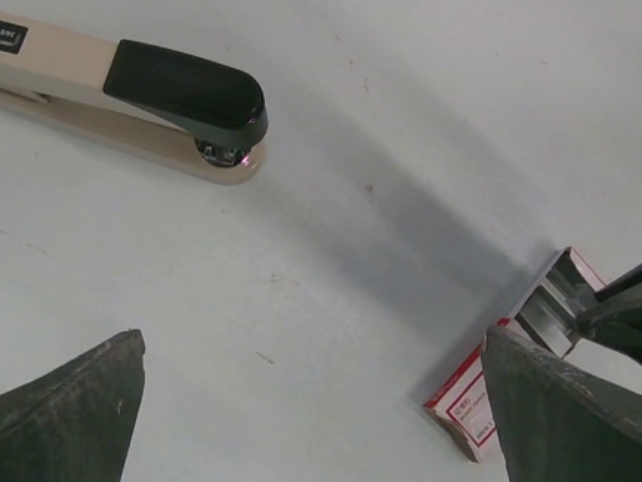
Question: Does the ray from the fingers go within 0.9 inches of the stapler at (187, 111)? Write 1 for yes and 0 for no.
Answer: 0

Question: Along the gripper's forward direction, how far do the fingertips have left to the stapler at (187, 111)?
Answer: About 4.5 inches, forward only.

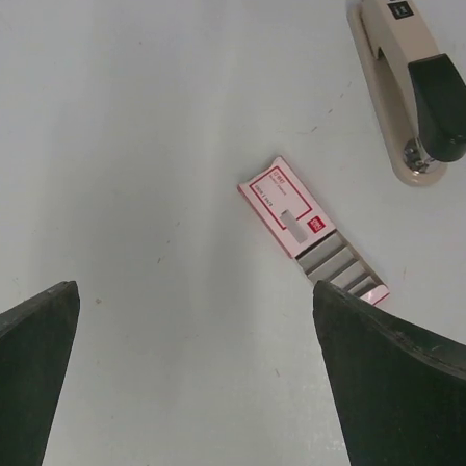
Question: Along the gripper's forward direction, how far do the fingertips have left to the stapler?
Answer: About 5.6 inches, forward only.

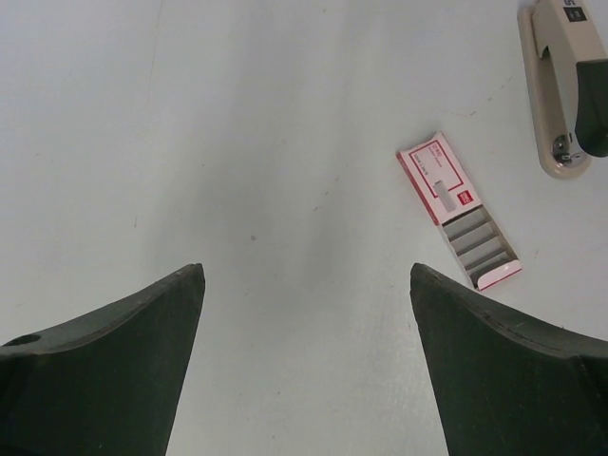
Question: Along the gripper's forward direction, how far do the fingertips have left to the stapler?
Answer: About 7.7 inches, forward only.

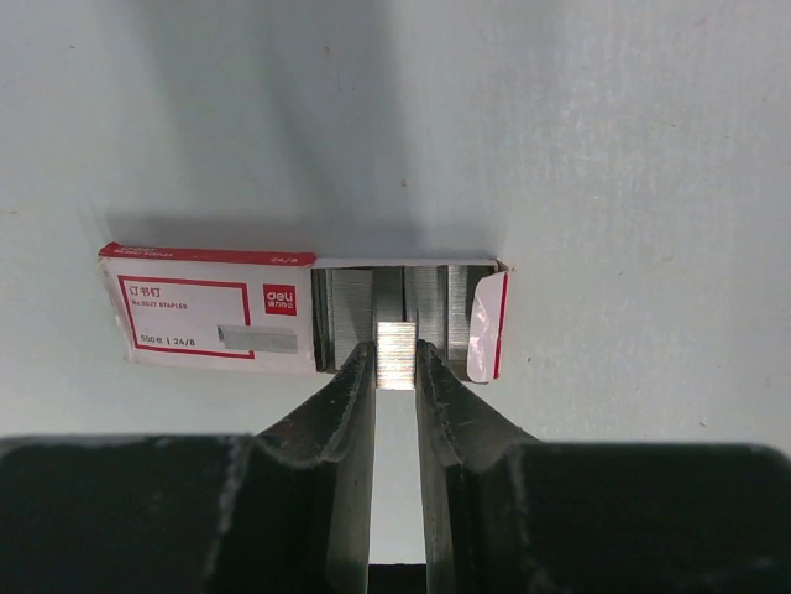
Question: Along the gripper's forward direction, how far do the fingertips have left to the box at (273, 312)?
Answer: About 0.5 inches, forward only.

